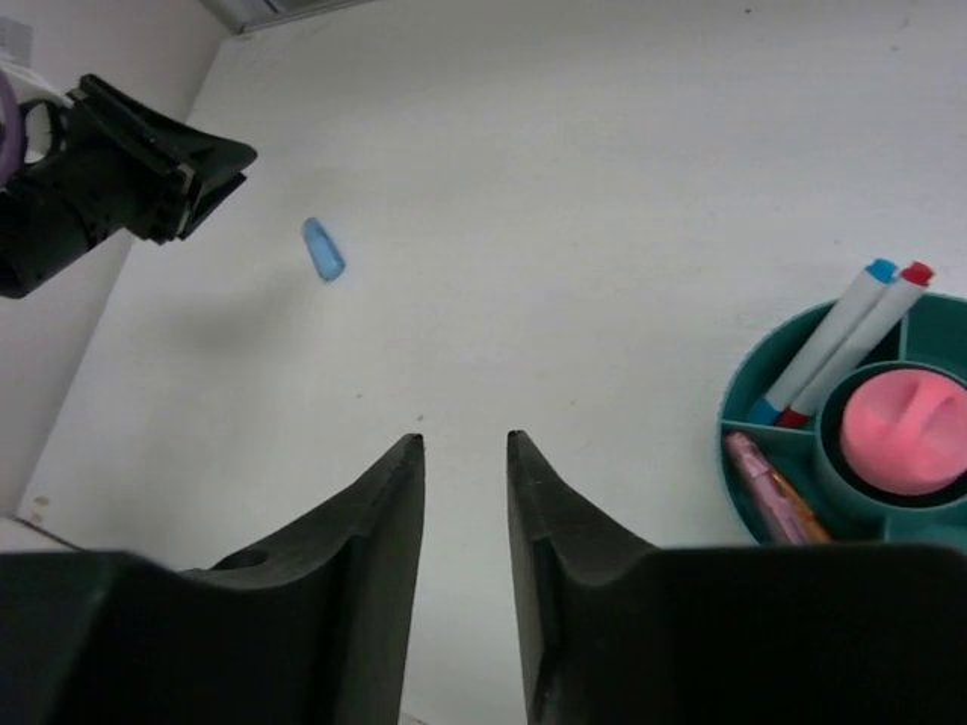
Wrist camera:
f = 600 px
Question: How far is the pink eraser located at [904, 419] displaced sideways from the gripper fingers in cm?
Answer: 15.0 cm to the right to line up with the pink eraser located at [904, 419].

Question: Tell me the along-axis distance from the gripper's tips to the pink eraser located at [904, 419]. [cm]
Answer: Still 3.5 cm.

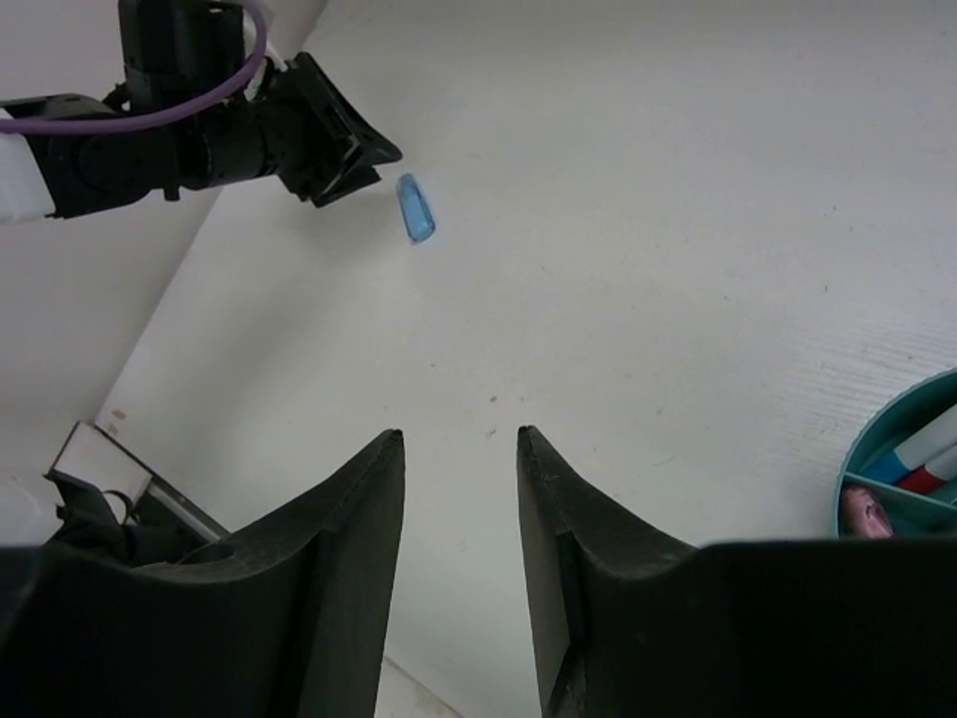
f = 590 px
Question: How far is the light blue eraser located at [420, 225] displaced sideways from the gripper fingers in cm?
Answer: 5.0 cm to the left to line up with the light blue eraser located at [420, 225].

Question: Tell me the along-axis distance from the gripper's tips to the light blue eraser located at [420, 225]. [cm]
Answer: Still 37.4 cm.

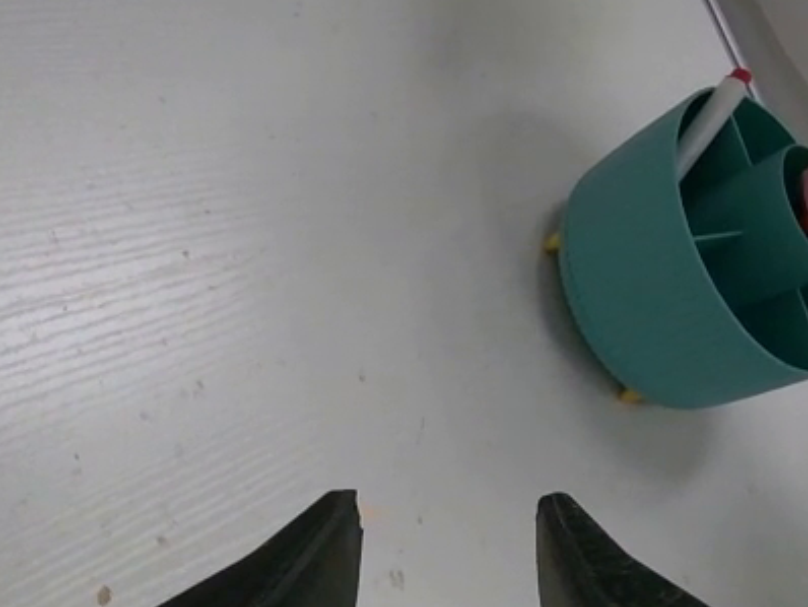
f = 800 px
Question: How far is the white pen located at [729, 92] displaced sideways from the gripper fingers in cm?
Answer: 12.4 cm to the right to line up with the white pen located at [729, 92].

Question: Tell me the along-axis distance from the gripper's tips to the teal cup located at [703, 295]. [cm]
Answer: Still 17.4 cm.

